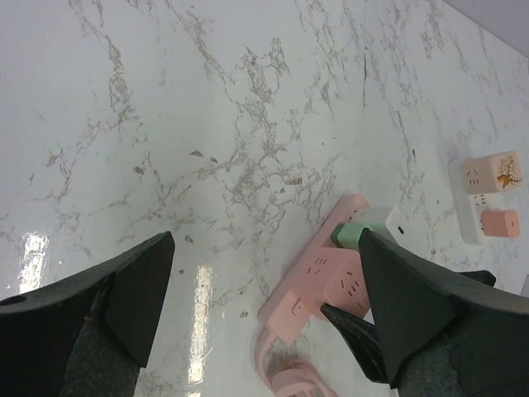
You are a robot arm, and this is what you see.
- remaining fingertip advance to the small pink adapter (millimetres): 69
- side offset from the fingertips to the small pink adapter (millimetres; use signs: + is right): 59
